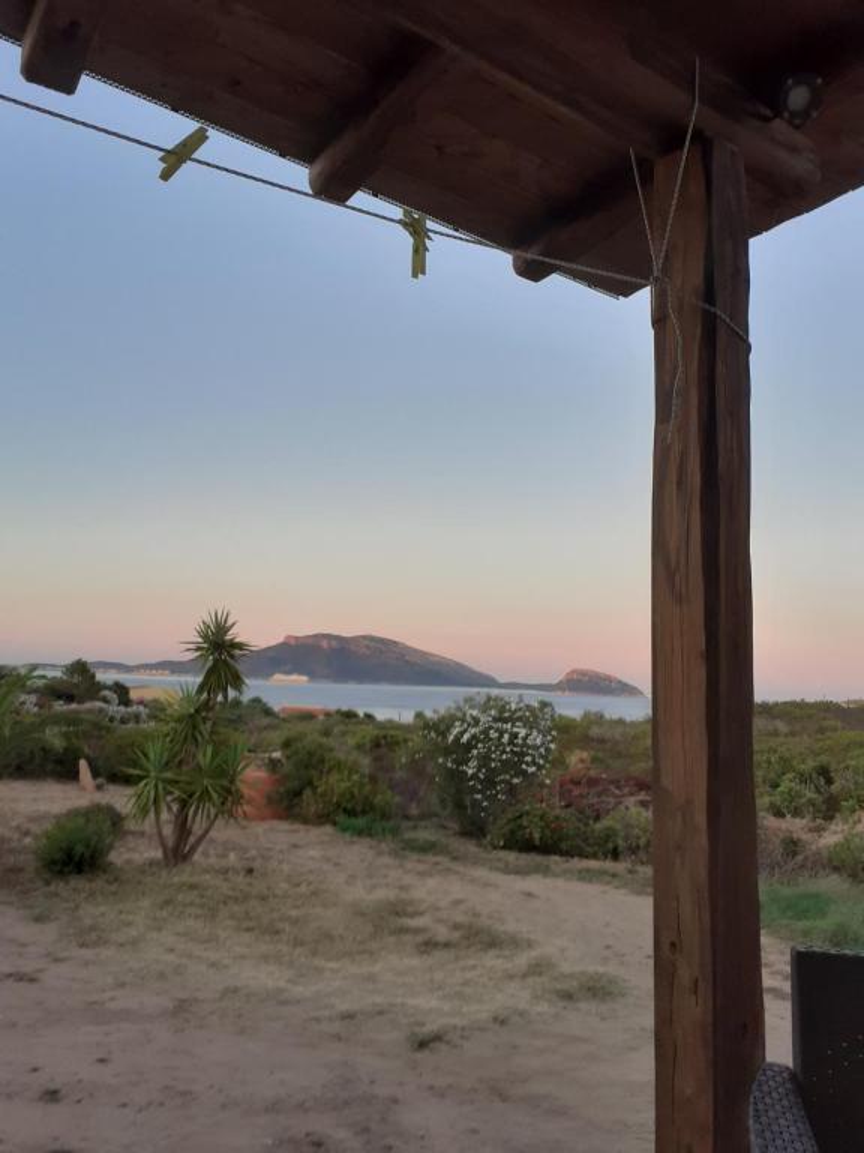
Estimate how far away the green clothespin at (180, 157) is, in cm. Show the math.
Endpoints: (158, 175), (207, 129)
Physical size ≈ 13.9 cm
Apparent size = √((207 − 158)² + (175 − 129)²) = 67 px
Focal length ≈ 850 px
Distance = focal length × physical size ÷ apparent size = 850 × 13.9 ÷ 67 = 176.3 cm
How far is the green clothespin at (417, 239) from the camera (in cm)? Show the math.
Endpoints: (407, 209), (422, 277)
Physical size ≈ 16.2 cm
Apparent size = √((422 − 407)² + (277 − 209)²) = 70 px
Distance = focal length × physical size ÷ apparent size = 850 × 16.2 ÷ 70 = 196.7 cm
